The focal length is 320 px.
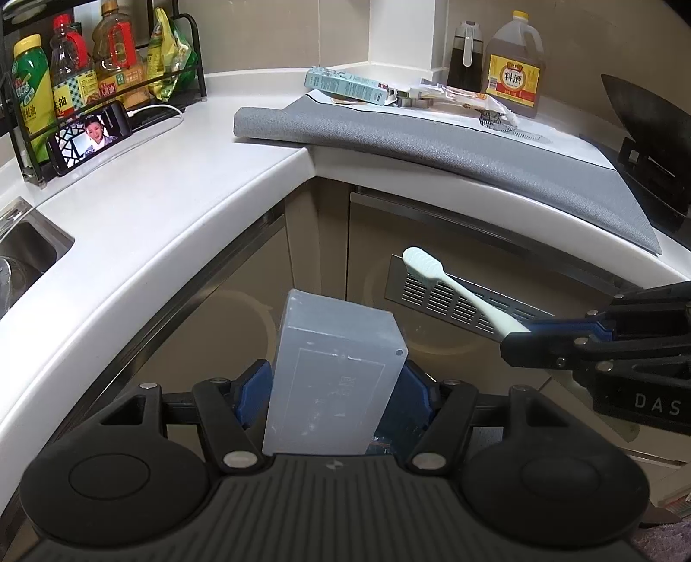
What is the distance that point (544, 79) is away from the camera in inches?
21.30

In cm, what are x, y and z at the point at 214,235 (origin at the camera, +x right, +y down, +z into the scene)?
(-9.9, -4.3, 24.5)

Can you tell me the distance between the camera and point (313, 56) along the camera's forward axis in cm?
46.1

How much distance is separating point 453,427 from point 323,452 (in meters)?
0.108

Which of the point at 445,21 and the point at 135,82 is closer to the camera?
the point at 135,82

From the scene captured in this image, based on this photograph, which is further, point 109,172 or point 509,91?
point 509,91

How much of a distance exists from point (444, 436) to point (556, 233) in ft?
0.913

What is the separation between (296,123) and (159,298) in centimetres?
22.4

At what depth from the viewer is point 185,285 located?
247 mm

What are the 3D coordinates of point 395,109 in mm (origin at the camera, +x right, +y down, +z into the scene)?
(88, -270, 426)

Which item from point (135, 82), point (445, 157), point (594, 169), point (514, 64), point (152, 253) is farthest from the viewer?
point (514, 64)

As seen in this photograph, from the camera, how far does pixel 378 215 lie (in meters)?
0.378

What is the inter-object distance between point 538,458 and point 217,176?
31.6cm

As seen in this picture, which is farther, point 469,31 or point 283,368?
point 469,31

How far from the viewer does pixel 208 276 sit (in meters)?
0.270

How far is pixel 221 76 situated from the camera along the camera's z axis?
21.54 inches

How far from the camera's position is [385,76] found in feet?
2.017

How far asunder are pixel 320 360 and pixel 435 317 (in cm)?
33.3

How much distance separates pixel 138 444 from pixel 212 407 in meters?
0.027

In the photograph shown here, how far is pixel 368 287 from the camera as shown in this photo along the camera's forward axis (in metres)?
0.469

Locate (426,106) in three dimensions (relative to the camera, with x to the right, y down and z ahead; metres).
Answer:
(0.149, -0.303, 0.462)

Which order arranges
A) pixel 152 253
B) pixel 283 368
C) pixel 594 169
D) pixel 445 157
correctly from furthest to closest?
pixel 594 169 → pixel 445 157 → pixel 152 253 → pixel 283 368

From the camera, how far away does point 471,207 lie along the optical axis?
288 millimetres
